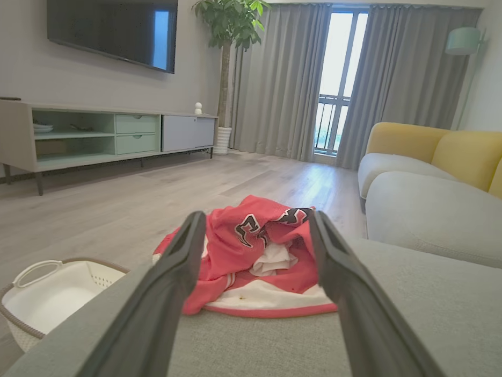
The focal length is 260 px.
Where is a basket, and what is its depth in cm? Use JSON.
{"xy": [52, 294], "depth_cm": 66.8}
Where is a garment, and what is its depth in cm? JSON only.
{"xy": [261, 251], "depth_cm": 33.3}
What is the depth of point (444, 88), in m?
3.052
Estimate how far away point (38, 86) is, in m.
1.610
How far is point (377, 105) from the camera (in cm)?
332.8
